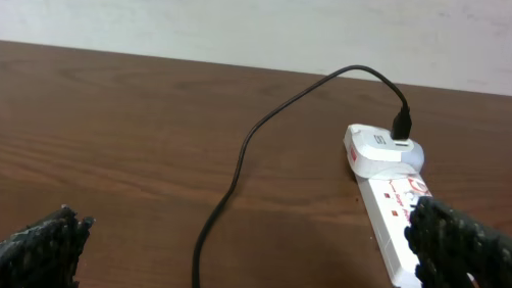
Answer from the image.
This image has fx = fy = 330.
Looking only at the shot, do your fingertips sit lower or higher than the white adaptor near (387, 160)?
lower
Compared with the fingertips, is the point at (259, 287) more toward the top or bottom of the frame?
bottom
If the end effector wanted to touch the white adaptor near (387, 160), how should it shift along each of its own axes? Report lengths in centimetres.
14.6 centimetres right, then 10.4 centimetres down, then 20.3 centimetres forward
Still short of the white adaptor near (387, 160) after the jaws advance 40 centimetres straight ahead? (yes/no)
no
